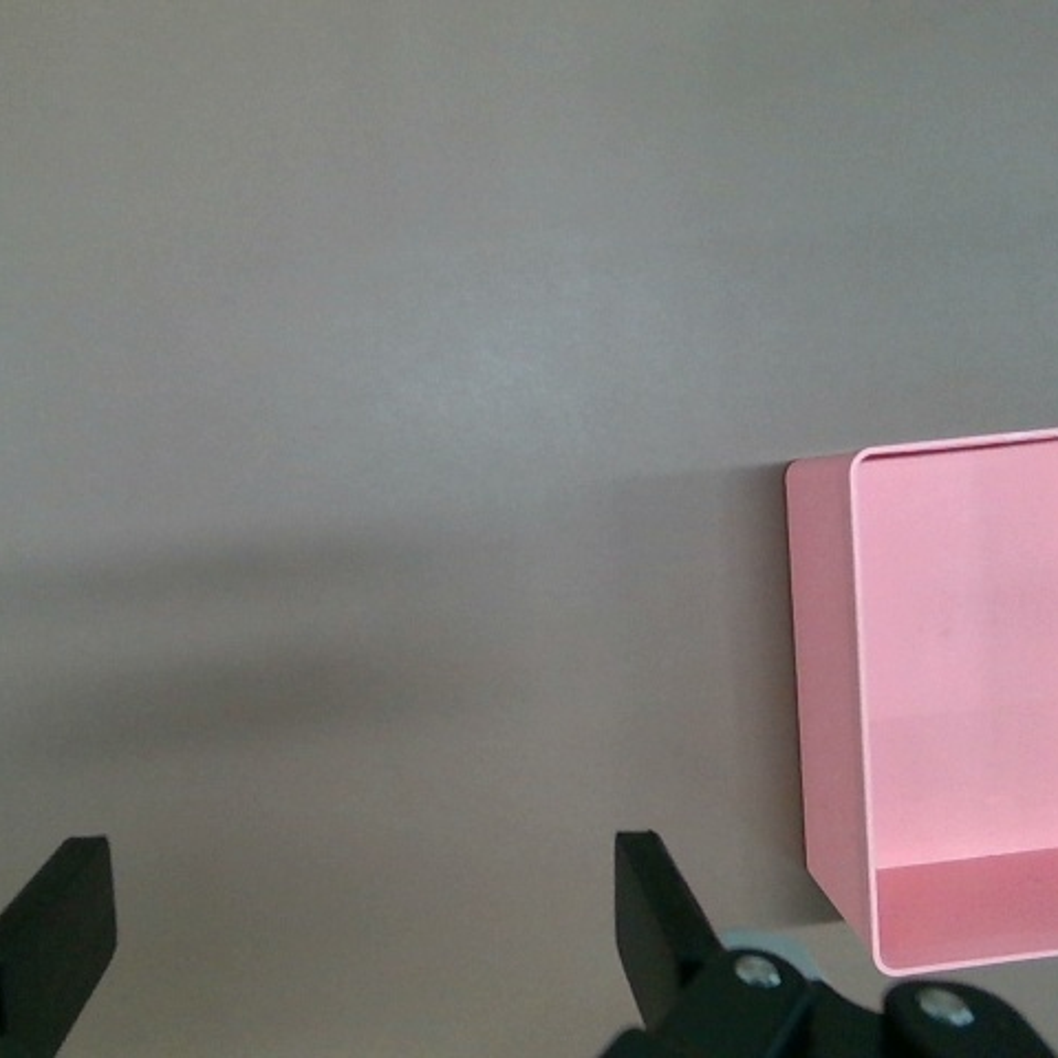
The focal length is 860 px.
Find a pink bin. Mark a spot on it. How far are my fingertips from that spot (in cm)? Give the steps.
Where the fingertips would meet: pixel (367, 843), depth ≈ 16.4 cm
Pink bin: pixel (955, 563), depth ≈ 58.9 cm
Forward = object depth - fingertip depth = 58.9 - 16.4 = 42.5 cm
Right of the fingertips ≈ 38.0 cm
Down from the fingertips ≈ -3.8 cm
Straight-line distance = √(forward² + right² + down²) = √(42.5² + 38.0² + (-3.8)²) = 57.1 cm
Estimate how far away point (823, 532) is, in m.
0.528
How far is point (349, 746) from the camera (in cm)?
58.1
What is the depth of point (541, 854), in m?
0.594
